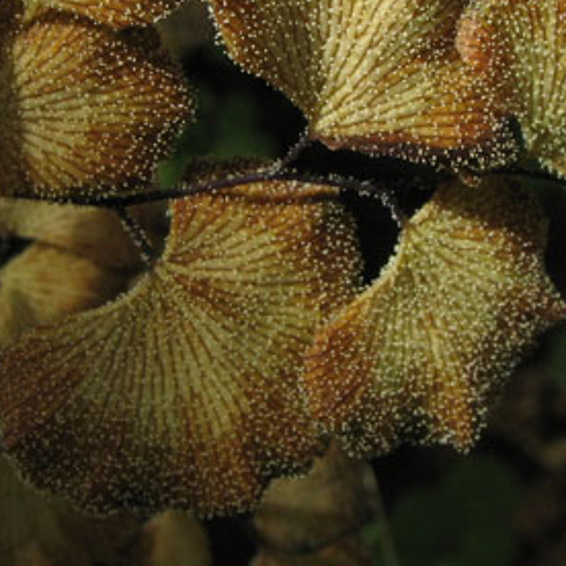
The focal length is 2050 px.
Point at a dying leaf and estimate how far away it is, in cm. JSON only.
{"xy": [185, 359], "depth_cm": 8.5}
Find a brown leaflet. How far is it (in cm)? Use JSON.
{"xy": [357, 21], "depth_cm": 8.3}
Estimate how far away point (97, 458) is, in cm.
8.4
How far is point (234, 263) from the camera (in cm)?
8.5
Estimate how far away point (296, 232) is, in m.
0.086
